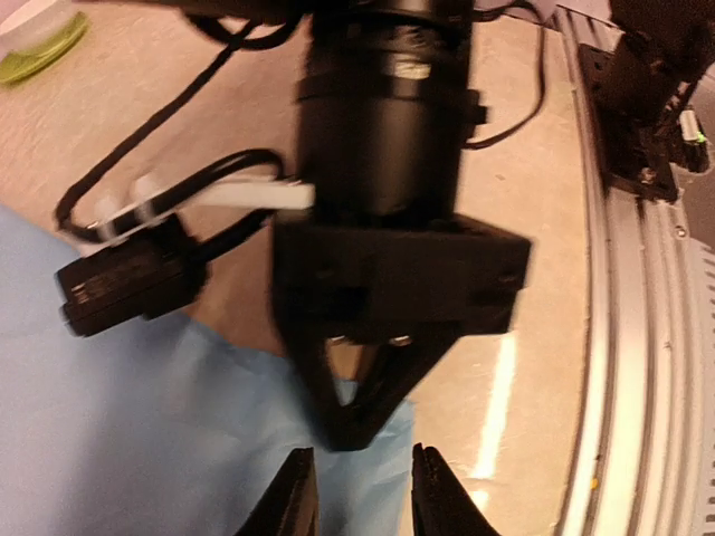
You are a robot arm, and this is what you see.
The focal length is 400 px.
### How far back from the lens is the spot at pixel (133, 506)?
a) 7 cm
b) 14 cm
b)

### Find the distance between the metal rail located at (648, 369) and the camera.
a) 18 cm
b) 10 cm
a)

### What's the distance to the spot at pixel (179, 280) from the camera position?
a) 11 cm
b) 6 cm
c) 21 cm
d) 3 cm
a)

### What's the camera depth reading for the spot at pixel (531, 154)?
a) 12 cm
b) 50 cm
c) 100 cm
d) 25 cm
d)

